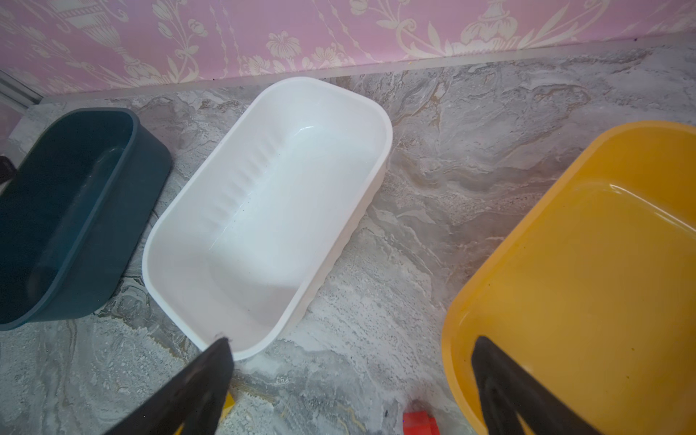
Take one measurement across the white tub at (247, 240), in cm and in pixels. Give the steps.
Physical size: about 24.4 cm
Edge pixels: (188, 337), (339, 87)
Apparent size = sqrt((339 - 188)^2 + (337 - 87)^2) = 292 px
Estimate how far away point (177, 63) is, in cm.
40.6
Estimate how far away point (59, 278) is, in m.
0.23
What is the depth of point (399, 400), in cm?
20.1
